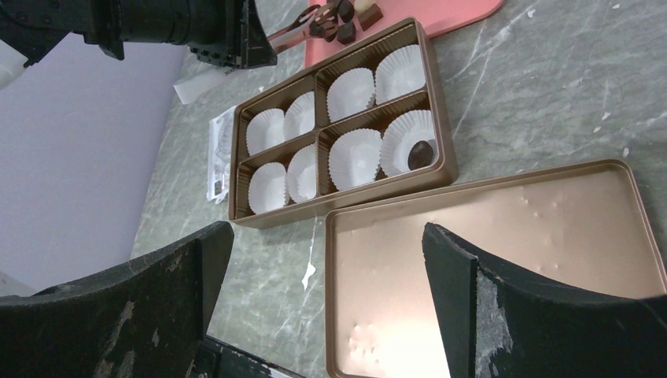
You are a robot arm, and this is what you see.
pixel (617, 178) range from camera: 298 mm
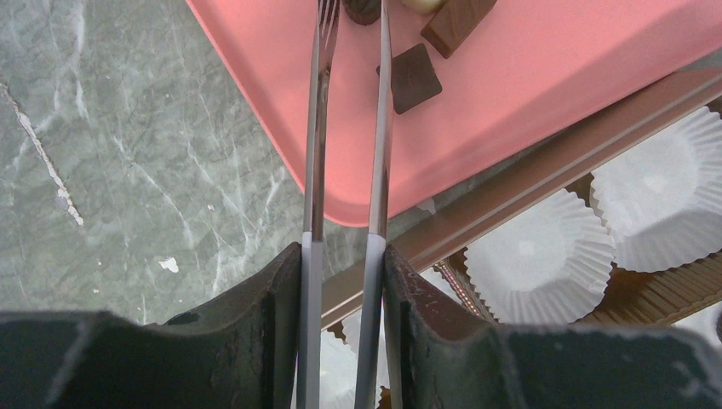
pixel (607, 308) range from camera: 207 mm
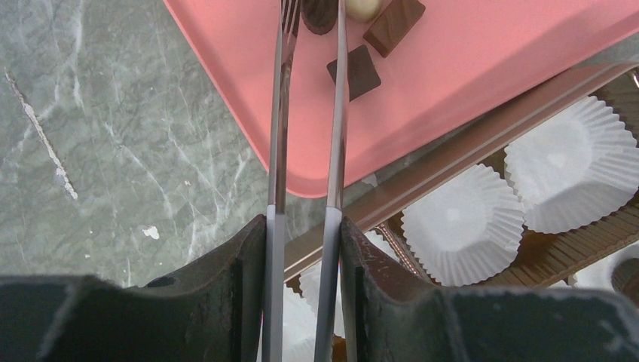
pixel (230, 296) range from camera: 81 mm
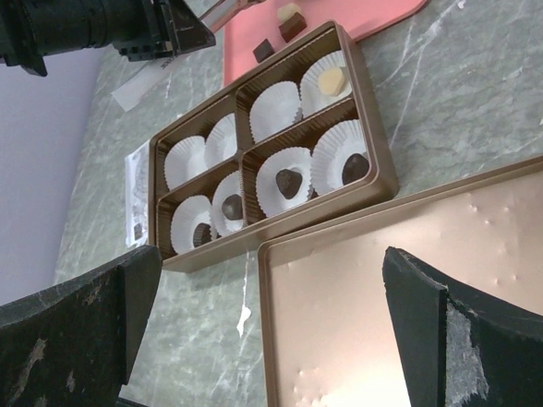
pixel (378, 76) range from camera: 442 mm
